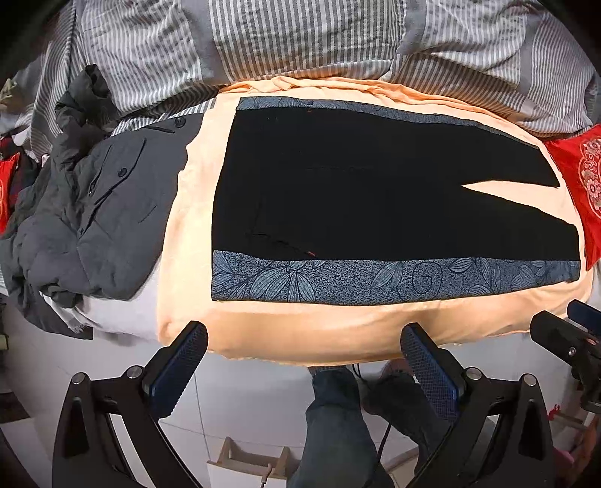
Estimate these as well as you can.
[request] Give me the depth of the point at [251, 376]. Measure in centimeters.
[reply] 74.6 cm
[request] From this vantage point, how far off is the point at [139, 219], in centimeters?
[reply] 31.4 cm
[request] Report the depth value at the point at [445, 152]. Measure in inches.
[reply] 13.2 in
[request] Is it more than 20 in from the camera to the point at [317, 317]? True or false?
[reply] false
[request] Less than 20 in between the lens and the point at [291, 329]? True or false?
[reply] true
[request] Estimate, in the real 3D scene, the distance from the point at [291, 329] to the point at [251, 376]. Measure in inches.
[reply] 23.0 in
